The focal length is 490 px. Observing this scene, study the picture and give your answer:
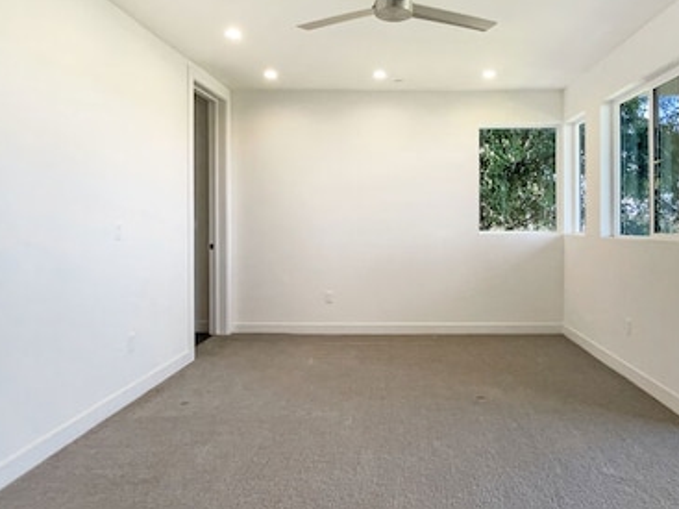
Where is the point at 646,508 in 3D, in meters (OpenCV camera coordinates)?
(1.32, 1.08, 2.03)

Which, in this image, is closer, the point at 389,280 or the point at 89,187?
the point at 89,187

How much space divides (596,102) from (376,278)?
9.26ft

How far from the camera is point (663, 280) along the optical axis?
10.1ft

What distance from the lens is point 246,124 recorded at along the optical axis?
546 centimetres

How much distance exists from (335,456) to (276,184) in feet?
11.1

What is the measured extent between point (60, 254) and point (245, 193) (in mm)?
2733

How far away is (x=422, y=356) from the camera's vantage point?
454 centimetres

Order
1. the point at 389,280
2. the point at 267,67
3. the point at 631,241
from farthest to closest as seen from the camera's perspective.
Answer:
the point at 389,280
the point at 267,67
the point at 631,241

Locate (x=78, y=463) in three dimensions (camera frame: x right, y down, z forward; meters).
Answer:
(-1.29, 1.04, 2.78)

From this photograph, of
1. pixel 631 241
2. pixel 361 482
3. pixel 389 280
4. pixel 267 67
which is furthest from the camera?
pixel 389 280

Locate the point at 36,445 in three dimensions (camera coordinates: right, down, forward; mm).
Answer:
(-1493, 940, 2773)

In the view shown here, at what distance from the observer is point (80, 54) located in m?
3.02

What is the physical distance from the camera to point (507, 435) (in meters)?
2.81

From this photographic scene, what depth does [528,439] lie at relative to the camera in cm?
275

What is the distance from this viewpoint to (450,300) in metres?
5.32

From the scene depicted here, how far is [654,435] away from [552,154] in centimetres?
333

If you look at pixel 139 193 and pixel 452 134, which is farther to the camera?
pixel 452 134

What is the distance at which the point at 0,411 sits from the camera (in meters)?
2.56

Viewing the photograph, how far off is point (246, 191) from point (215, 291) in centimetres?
113

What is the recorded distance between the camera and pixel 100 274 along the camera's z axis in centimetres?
330

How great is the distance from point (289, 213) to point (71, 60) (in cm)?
279

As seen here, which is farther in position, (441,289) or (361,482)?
(441,289)
